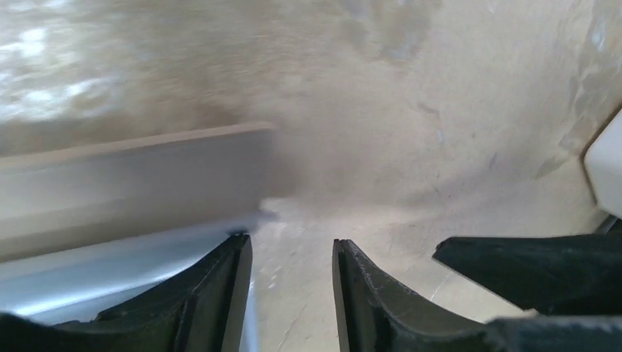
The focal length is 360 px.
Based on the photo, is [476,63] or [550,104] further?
[550,104]

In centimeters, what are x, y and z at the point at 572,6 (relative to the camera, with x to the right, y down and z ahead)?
(15.7, -10.2, 21.5)

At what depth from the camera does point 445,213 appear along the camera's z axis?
22.7 cm

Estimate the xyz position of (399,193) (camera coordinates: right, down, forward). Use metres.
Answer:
(0.050, 0.010, 0.203)

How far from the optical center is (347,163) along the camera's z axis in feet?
0.591

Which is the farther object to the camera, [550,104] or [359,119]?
[550,104]

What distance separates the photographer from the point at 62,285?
138 millimetres

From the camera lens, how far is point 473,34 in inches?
7.43

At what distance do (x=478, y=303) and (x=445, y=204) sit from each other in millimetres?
113

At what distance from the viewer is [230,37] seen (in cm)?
13.6

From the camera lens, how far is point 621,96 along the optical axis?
27.3cm

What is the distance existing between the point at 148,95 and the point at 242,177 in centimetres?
5.0

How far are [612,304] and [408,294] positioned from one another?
120mm

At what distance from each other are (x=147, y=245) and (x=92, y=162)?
0.040 metres

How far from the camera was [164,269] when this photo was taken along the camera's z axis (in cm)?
15.5

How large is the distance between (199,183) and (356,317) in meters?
0.086

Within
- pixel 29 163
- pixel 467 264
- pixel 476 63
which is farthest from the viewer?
pixel 476 63

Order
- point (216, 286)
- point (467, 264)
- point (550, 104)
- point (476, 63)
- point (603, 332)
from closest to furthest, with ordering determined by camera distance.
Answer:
point (603, 332)
point (216, 286)
point (467, 264)
point (476, 63)
point (550, 104)

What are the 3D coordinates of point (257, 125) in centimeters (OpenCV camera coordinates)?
(-2.3, -2.1, 15.3)

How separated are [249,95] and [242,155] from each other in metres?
0.025

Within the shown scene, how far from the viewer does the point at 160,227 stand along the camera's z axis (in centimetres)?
14.7

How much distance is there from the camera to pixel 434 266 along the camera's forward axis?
9.47 inches

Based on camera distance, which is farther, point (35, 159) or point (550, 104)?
point (550, 104)
